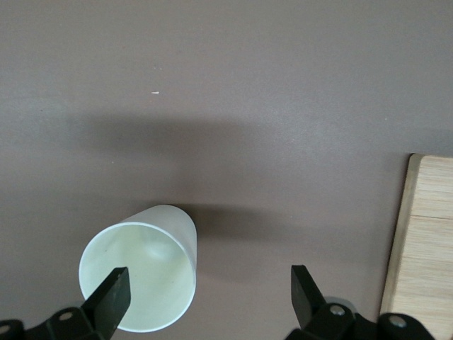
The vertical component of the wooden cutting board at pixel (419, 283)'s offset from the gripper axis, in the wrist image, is 0.047 meters down.
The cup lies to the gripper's left.
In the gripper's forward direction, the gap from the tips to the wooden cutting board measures 0.067 meters.
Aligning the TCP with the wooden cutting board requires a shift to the right.
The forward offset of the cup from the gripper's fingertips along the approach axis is 0.088 meters.
